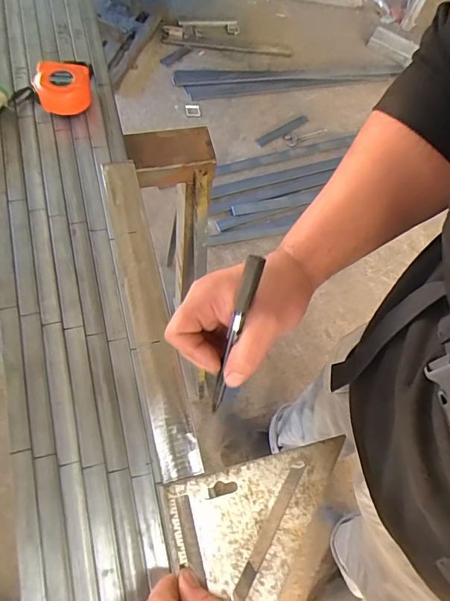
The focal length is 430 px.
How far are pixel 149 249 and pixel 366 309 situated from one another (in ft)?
3.445

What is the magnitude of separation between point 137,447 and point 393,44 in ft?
6.973

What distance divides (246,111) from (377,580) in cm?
152.6

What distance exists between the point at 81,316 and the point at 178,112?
139.5cm

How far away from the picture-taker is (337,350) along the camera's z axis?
66.3cm

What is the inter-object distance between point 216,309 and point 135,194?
21.8cm

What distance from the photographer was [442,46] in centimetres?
32.3

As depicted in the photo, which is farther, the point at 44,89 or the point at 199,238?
the point at 199,238

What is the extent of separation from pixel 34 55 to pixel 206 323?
44.7cm

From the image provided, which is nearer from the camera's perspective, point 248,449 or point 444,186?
point 444,186

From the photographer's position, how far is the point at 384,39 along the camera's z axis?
1.888m

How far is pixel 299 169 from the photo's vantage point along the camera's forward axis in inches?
62.75

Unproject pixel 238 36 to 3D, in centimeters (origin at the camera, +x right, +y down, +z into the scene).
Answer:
(5.5, -112.0, 183.5)

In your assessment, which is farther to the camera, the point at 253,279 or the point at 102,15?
the point at 102,15

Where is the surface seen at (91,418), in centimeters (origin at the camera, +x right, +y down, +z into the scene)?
(-12.6, 11.1, 40.7)

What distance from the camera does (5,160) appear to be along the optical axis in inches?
19.74

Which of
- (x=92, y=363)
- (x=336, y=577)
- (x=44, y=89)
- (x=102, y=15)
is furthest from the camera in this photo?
(x=102, y=15)

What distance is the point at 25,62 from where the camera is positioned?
550 millimetres

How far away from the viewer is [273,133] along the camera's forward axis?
5.420 ft

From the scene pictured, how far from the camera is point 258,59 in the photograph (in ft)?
5.832

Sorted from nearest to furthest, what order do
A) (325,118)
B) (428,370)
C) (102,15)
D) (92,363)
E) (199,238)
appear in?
(428,370) < (92,363) < (199,238) < (102,15) < (325,118)

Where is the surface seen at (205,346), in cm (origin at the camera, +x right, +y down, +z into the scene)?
(-1.6, 3.8, 35.5)

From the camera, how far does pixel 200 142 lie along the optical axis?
567 millimetres
